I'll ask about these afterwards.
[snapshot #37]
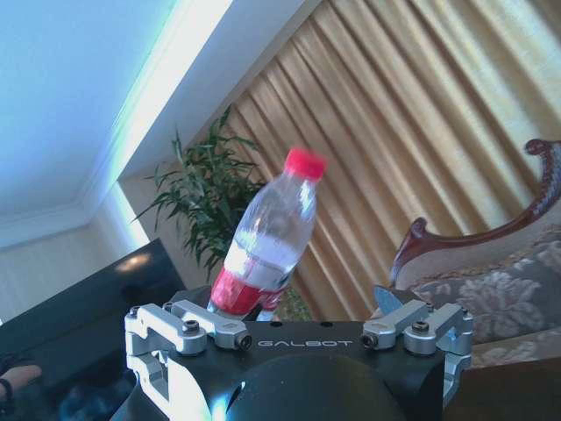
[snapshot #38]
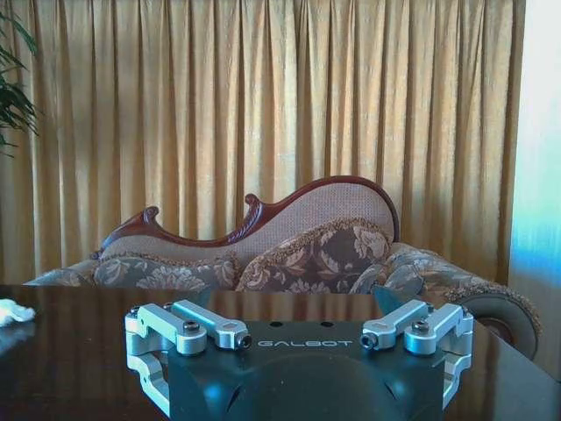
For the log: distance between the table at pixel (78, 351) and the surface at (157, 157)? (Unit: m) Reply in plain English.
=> Between the table at pixel (78, 351) and the surface at (157, 157), the distance is 2.11 m.
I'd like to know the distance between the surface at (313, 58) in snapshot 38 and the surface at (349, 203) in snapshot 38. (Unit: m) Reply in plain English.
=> In the real scene, the surface at (313, 58) in snapshot 38 and the surface at (349, 203) in snapshot 38 are separated by 1.16 m, point to point.
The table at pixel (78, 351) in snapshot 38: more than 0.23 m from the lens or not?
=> Yep
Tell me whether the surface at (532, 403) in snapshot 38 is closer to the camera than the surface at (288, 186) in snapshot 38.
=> Yep
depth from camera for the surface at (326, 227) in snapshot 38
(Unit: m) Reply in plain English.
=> The surface at (326, 227) in snapshot 38 has a depth from the camera of 1.64 m.
